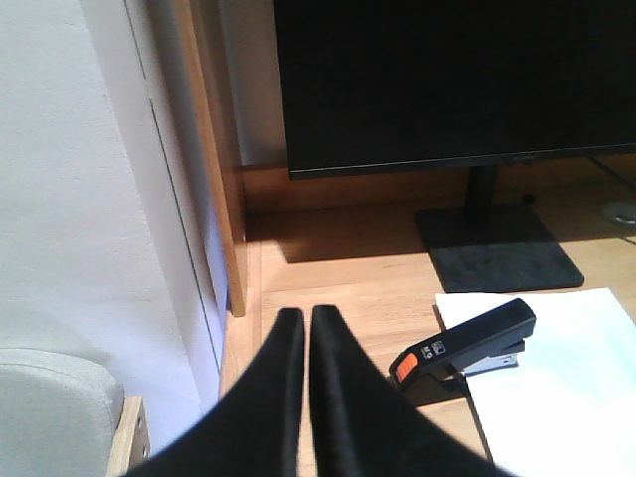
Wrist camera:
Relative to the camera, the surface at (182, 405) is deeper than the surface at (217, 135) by 18.9 cm.
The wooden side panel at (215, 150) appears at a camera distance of 45.7 cm.
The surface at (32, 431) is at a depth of 56.5 cm.
